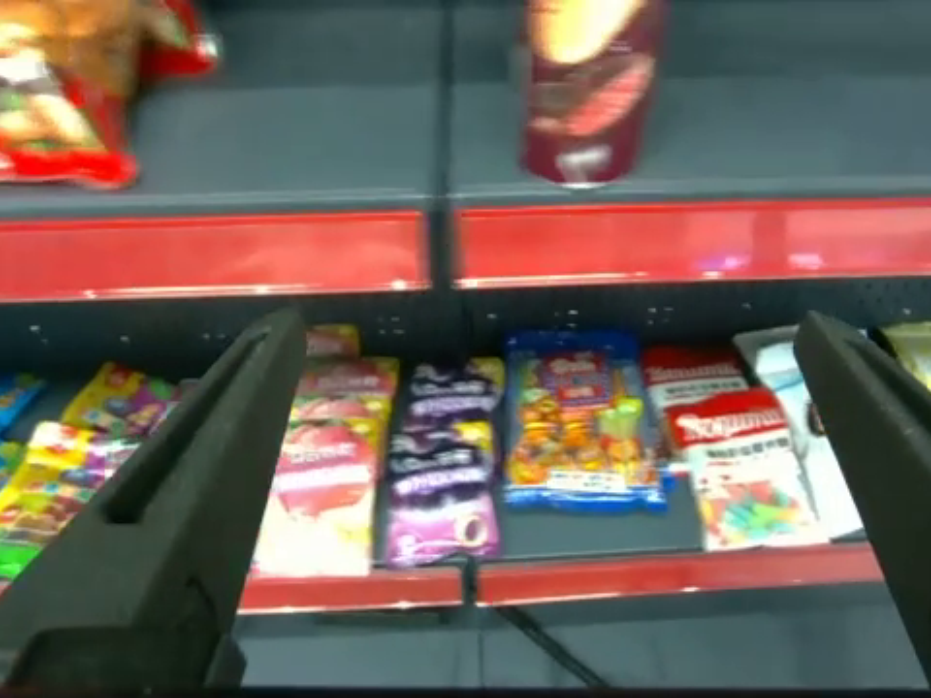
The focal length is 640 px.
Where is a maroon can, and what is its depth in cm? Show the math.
Location: (590, 88)
Edge pixels: (526, 90), (650, 94)
Apparent size = sqrt((650 - 526)^2 + (94 - 90)^2) = 124 px
Physical size: about 5.8 cm
Distance from the camera = focal length * physical size / apparent size = 640 * 5.8 / 124 = 29.9 cm
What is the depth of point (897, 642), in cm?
96.3
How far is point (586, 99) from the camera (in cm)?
29.4
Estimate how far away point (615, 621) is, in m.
0.97
